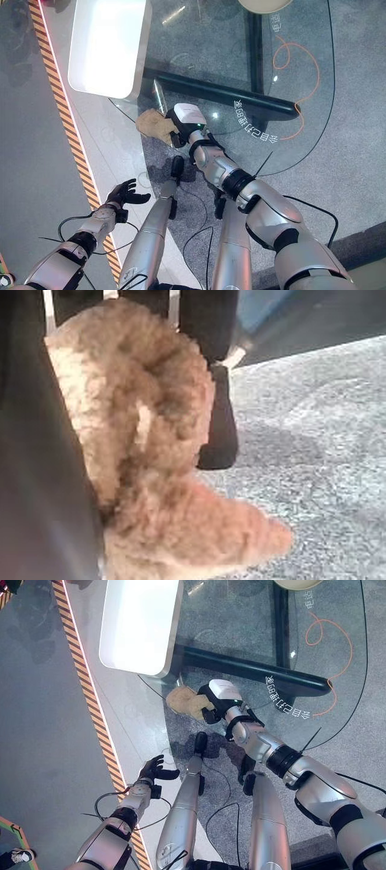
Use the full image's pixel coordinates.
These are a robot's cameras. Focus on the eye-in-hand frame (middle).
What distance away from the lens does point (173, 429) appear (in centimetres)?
9.3

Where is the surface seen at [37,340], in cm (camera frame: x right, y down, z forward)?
(-2.3, -1.4, 5.9)

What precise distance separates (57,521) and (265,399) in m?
0.59

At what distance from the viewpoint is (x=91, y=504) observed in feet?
0.28

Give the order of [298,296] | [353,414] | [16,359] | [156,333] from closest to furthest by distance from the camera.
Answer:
[16,359]
[156,333]
[298,296]
[353,414]

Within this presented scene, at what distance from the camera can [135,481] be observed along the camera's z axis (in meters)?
0.09

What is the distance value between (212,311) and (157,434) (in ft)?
0.11

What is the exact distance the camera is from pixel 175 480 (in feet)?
0.32

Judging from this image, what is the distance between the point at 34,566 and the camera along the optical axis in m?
0.08

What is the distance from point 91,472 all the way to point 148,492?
0.01m

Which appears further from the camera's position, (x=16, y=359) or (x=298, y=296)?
(x=298, y=296)

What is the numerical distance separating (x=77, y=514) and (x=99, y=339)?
0.04 m

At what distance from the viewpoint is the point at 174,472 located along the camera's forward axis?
0.10 meters

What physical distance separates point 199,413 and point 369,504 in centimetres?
46.5

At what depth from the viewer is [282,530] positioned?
12.5 centimetres

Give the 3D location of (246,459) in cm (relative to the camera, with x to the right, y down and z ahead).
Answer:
(7.1, 3.2, 61.4)

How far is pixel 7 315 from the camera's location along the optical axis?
52 mm

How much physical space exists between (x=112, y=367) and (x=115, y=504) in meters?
0.03

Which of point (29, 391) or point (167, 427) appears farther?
point (167, 427)

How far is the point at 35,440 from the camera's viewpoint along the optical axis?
63 mm

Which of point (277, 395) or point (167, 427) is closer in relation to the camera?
point (167, 427)

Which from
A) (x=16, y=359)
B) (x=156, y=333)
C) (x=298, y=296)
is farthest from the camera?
(x=298, y=296)

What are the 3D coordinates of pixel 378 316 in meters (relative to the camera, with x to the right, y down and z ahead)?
(0.099, -0.065, 0.251)
